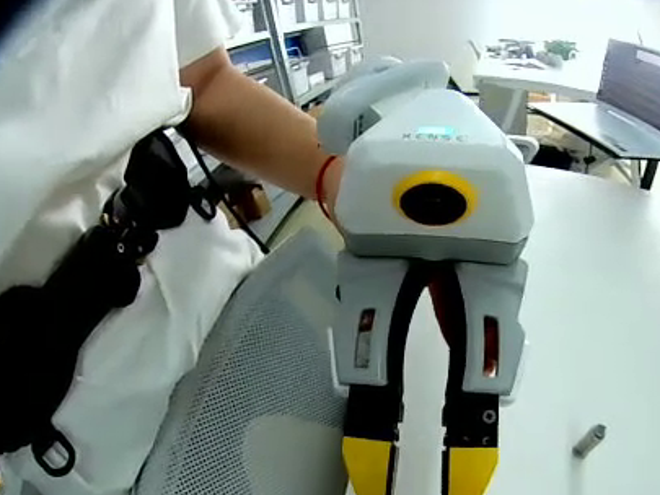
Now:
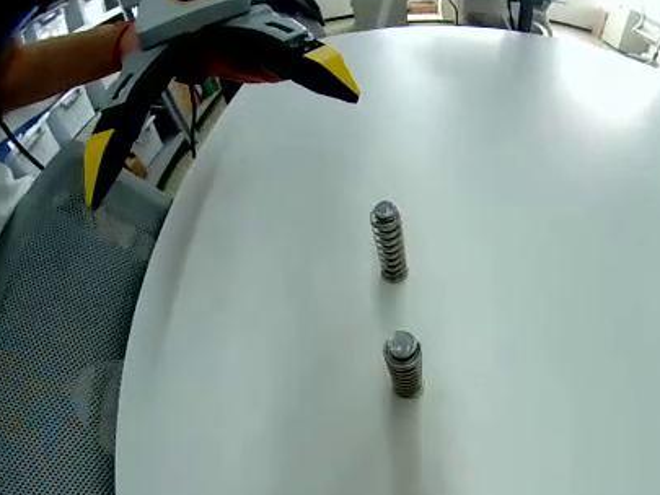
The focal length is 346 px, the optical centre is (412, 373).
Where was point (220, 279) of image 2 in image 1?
hidden
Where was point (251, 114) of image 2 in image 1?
hidden
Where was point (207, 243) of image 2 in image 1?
[439, 385]
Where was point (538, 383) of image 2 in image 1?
out of view
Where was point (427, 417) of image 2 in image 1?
out of view
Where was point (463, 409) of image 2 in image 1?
out of view
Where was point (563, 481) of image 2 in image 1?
out of view
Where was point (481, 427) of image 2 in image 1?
out of view
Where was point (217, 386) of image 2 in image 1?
out of view
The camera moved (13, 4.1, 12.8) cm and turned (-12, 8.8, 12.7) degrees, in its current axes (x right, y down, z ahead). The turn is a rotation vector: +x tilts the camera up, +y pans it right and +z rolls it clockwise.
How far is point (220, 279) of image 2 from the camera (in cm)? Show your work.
In image 1: hidden, so can't triangulate
Depth ≈ 21.5 cm
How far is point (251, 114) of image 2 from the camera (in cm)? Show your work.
In image 1: hidden, so can't triangulate
Depth ≈ 29.4 cm
